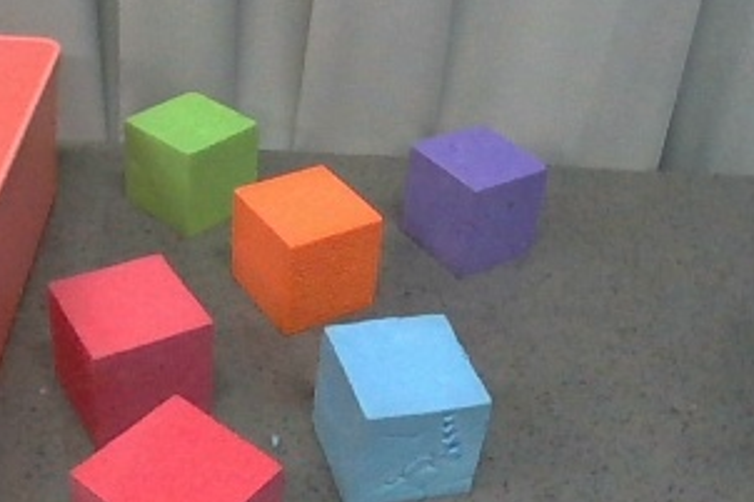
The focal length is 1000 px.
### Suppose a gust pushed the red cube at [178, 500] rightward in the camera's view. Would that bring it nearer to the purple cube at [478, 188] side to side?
Yes.

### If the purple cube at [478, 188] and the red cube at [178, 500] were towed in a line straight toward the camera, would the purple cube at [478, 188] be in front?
No.

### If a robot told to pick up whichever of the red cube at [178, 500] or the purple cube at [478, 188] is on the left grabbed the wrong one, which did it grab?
The purple cube.

